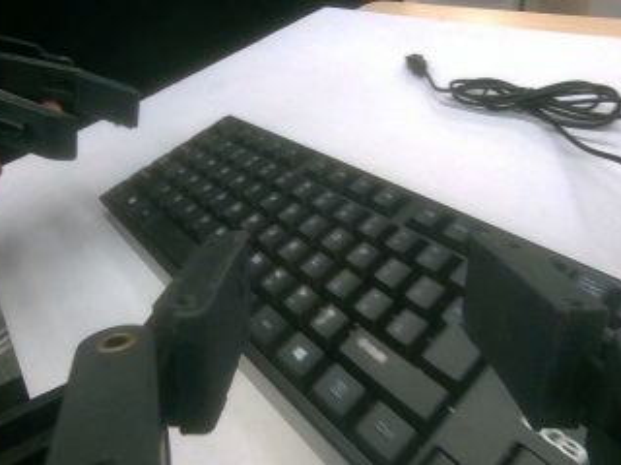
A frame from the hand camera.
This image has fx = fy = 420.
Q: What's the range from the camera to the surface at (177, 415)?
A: ~0.071 m
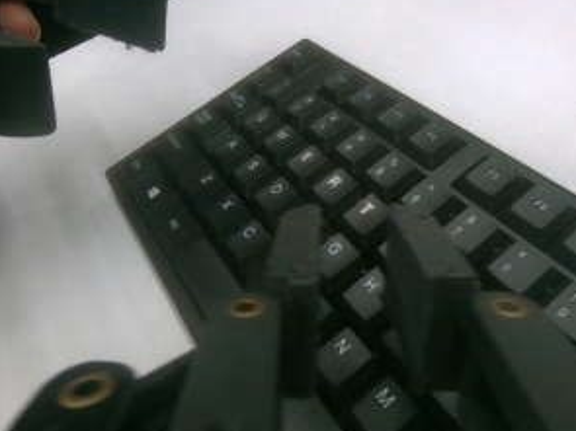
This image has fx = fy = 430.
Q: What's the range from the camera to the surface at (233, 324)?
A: ~0.065 m
